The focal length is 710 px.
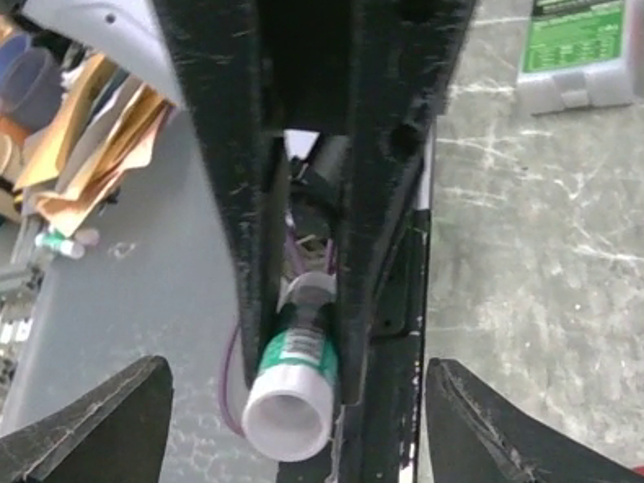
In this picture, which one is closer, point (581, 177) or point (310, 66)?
point (310, 66)

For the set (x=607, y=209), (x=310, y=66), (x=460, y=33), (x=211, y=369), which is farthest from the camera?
(x=211, y=369)

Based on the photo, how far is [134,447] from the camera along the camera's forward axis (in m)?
0.123

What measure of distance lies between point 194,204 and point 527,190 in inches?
14.48

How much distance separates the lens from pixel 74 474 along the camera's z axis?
93 millimetres

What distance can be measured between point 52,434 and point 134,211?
75.9 centimetres

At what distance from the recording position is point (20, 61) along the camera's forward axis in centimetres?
254.7

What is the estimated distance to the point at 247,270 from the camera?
6.84 inches

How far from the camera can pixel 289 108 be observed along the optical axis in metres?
0.165

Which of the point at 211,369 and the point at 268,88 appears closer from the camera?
the point at 268,88

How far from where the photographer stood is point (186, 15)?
0.136m

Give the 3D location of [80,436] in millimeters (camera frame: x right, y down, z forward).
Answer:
(-34, 28, 98)

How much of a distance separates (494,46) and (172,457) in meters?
0.481

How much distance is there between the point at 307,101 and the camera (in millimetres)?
163

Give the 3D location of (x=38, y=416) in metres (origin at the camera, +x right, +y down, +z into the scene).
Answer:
(-0.306, 0.189, 0.752)

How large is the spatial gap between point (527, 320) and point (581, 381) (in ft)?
0.202

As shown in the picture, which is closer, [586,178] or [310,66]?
[310,66]

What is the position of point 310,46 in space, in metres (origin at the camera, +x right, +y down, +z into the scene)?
(-0.002, -0.041, 0.151)

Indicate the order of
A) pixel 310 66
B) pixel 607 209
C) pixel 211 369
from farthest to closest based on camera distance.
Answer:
1. pixel 211 369
2. pixel 607 209
3. pixel 310 66

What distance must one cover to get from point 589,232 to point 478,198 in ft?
0.330

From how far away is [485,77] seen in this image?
25.91 inches

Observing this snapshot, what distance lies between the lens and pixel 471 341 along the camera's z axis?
536 millimetres

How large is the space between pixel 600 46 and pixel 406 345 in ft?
0.905
